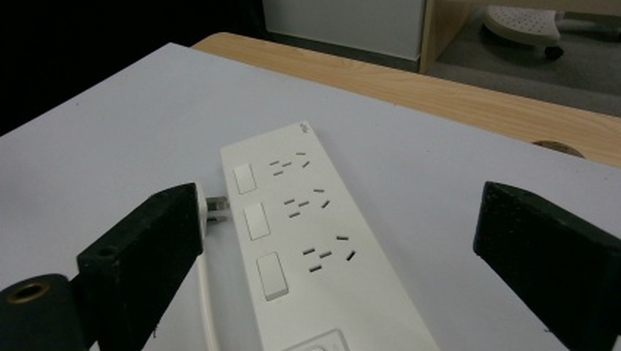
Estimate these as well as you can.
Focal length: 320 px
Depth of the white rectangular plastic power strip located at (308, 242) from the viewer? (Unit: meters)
Around 0.208 m.
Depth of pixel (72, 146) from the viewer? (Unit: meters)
Around 0.364 m.
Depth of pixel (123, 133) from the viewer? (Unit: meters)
Around 0.368 m.
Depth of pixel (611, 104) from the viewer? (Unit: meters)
Around 1.133 m.
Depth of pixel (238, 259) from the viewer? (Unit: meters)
Around 0.235 m.
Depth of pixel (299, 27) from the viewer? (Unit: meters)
Around 1.585 m.
